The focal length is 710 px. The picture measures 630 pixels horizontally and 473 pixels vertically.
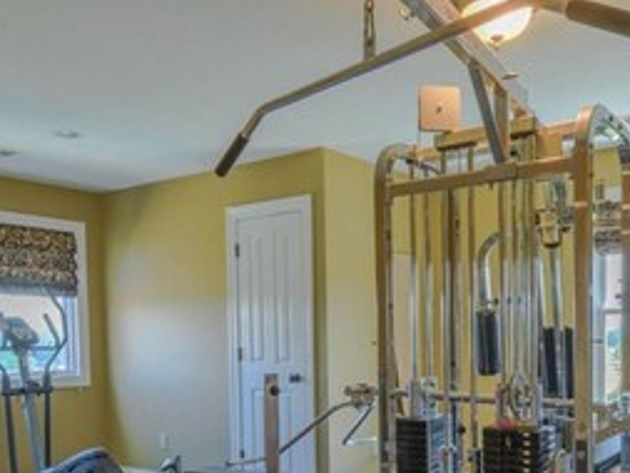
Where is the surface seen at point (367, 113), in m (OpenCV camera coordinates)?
(0.33, -0.69, 4.25)

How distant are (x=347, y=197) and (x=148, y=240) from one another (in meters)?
1.96

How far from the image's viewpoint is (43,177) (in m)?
6.09

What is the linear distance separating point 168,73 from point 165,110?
0.60 meters

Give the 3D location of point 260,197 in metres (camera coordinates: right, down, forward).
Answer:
(-0.38, -0.25, 5.41)

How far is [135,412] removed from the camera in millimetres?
6154

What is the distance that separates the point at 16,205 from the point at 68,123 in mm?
1723

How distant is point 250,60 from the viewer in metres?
3.48

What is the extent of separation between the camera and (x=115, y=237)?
255 inches

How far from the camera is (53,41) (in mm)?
3374

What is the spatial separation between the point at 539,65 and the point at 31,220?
4.26 metres

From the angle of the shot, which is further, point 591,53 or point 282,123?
point 282,123

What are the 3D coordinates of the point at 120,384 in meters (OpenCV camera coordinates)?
(-1.68, 1.33, 6.31)

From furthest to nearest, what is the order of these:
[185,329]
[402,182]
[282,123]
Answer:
[185,329] → [282,123] → [402,182]

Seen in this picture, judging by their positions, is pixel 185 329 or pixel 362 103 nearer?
pixel 362 103

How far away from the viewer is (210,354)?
223 inches

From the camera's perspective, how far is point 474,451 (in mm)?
2483

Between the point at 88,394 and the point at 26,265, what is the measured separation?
1231 millimetres

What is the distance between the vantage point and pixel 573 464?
2271mm

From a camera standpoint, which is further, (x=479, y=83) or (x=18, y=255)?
(x=18, y=255)

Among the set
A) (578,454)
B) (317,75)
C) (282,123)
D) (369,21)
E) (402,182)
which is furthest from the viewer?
(282,123)

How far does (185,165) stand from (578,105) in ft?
9.56

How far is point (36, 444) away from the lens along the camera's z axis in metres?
4.74
